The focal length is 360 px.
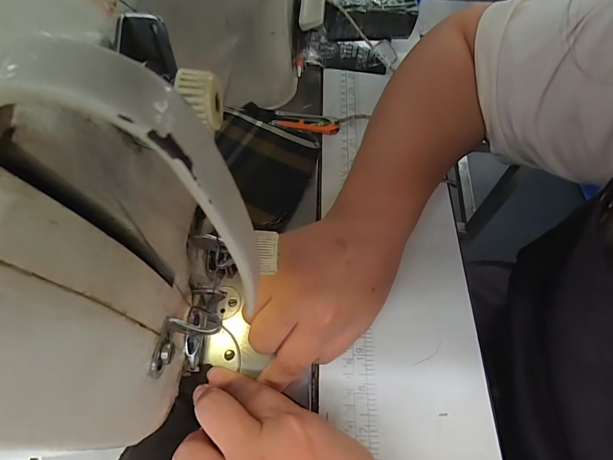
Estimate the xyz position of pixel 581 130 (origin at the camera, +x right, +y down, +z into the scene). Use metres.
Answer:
(0.185, -0.067, 0.239)

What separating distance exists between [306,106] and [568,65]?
0.223 meters

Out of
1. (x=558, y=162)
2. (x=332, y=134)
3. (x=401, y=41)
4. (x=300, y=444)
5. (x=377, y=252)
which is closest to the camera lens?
(x=300, y=444)

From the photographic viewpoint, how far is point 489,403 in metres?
0.241

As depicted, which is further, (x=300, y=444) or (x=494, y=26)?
(x=494, y=26)

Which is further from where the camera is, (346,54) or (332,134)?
(346,54)

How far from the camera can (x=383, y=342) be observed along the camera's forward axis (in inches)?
10.33

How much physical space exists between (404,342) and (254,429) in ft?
0.420

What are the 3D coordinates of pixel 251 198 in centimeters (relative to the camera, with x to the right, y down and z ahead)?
(-4.8, -2.8, 31.4)

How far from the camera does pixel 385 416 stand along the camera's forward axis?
240 millimetres

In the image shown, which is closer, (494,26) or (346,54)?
(494,26)

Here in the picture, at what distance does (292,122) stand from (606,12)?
243 millimetres

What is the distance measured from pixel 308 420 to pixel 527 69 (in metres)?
0.280

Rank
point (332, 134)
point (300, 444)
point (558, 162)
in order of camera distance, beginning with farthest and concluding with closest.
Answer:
1. point (332, 134)
2. point (558, 162)
3. point (300, 444)

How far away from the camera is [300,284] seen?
217 mm

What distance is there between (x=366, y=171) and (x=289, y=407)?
175 millimetres

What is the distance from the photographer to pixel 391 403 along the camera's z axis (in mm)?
244

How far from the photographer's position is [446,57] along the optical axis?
0.298 metres

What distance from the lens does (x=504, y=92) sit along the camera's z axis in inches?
10.86

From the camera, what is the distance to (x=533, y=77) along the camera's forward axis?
257mm

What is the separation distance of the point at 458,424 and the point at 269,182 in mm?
236

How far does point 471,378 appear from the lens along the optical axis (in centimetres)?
24.8

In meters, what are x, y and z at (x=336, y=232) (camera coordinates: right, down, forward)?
(0.021, 0.002, 0.243)
